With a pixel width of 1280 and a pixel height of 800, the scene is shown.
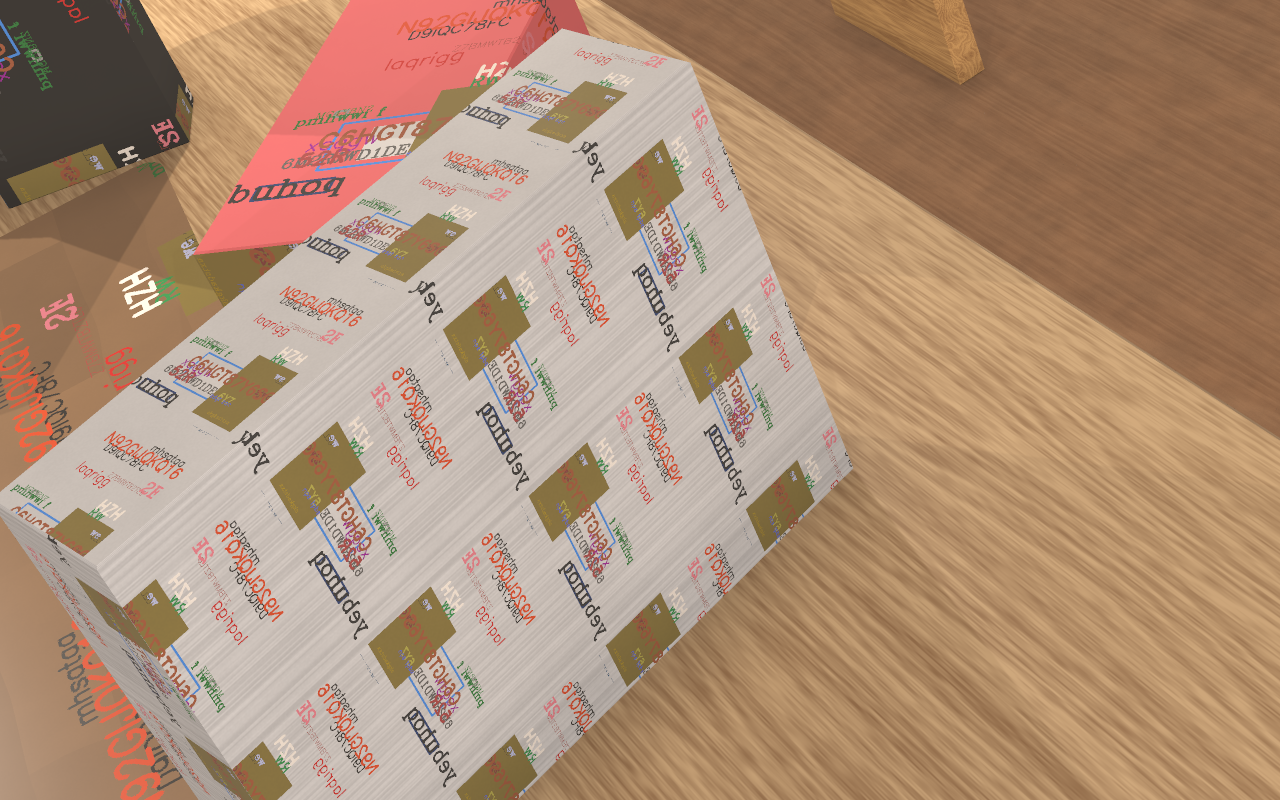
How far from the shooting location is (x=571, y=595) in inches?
29.31

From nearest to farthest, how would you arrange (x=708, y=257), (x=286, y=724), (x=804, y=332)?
(x=286, y=724), (x=708, y=257), (x=804, y=332)

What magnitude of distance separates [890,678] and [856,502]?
0.081 m

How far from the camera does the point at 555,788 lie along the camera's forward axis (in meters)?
0.753

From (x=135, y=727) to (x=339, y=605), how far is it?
0.188 m

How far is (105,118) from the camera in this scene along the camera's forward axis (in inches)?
44.61

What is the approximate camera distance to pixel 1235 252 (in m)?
2.205

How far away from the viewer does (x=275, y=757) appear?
0.686 meters

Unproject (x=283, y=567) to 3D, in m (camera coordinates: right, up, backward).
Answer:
(-0.096, -0.045, -0.669)

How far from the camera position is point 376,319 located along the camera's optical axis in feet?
2.202

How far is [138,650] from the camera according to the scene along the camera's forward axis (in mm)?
661

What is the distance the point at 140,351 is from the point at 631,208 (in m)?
0.369

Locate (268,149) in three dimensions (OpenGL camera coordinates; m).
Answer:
(-0.146, 0.099, -0.979)

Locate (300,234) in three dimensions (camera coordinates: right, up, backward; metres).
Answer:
(-0.126, 0.061, -0.921)

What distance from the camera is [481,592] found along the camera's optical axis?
720mm

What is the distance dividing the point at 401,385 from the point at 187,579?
7.9cm

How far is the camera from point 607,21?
1095 mm

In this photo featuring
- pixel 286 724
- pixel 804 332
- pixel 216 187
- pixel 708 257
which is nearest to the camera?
pixel 286 724

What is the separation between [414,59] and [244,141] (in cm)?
16.3

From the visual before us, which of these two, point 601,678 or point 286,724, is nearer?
point 286,724

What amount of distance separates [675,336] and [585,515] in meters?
0.060

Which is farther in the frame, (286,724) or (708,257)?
(708,257)
